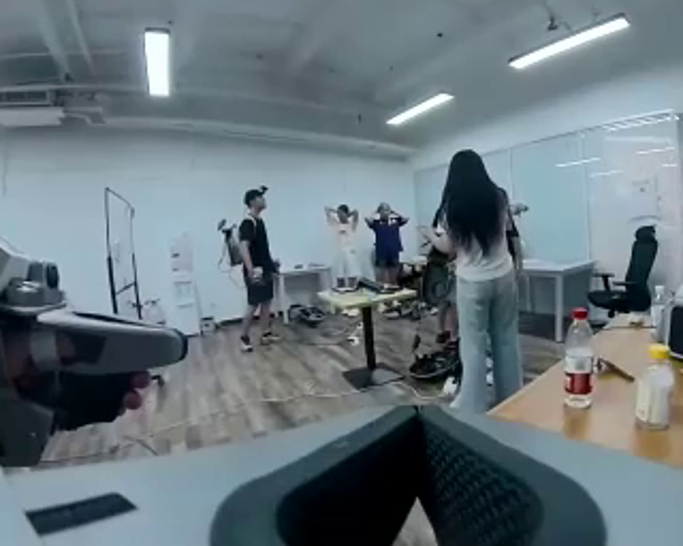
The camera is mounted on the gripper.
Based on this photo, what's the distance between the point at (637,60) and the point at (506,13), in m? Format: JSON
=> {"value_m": 1.622}
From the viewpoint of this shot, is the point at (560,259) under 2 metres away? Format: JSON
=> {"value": false}
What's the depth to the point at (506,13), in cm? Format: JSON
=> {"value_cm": 264.2}
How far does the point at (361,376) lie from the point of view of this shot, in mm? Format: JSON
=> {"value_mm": 2752}
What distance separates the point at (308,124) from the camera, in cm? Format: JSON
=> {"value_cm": 500.9}
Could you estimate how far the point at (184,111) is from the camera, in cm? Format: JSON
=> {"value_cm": 421.1}
